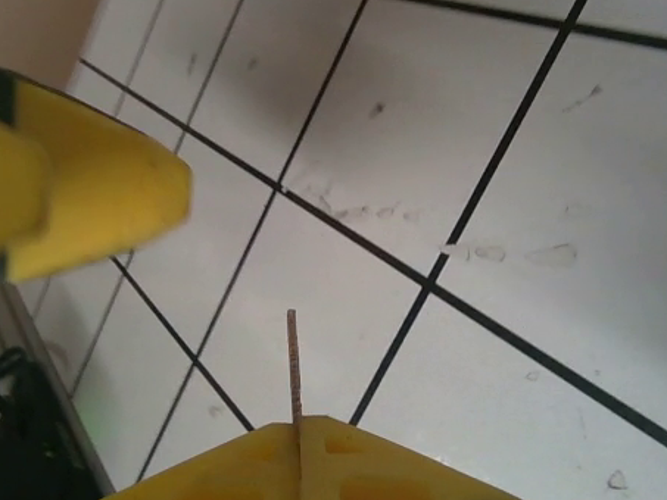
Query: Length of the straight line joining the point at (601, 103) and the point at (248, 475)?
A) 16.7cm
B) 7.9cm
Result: A) 16.7cm
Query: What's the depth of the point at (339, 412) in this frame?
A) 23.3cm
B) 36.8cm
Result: A) 23.3cm
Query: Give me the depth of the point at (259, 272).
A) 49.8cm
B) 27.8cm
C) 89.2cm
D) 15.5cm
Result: B) 27.8cm
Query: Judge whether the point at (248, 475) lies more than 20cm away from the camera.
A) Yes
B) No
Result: B) No
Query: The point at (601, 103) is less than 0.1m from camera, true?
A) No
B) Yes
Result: A) No
